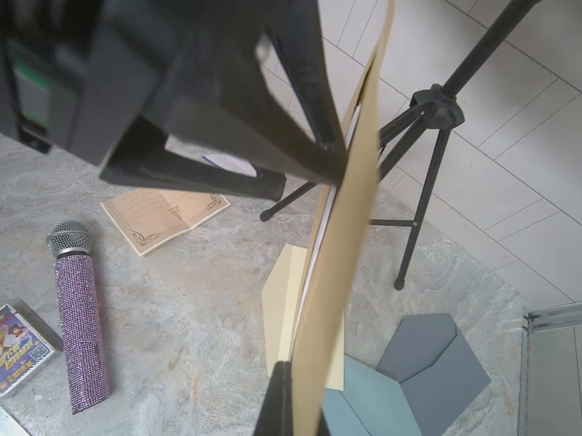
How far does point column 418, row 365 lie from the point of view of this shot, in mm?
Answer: Approximately 439 mm.
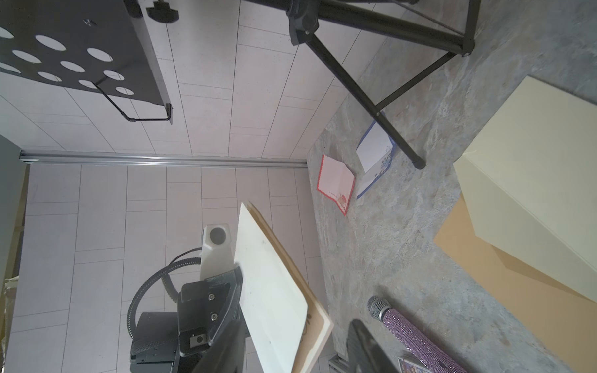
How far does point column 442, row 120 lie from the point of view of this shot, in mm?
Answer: Approximately 403 mm.
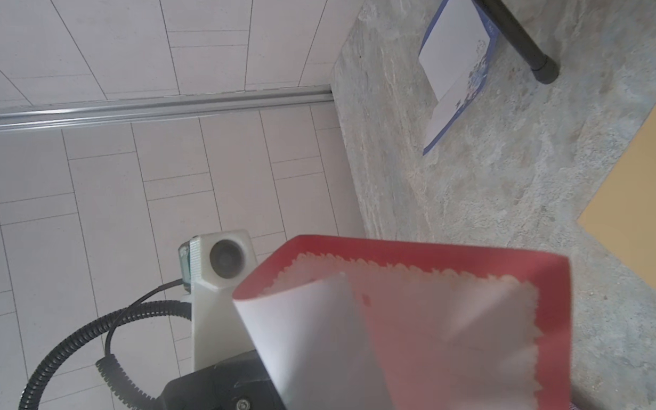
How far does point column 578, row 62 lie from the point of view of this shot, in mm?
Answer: Approximately 309 mm.
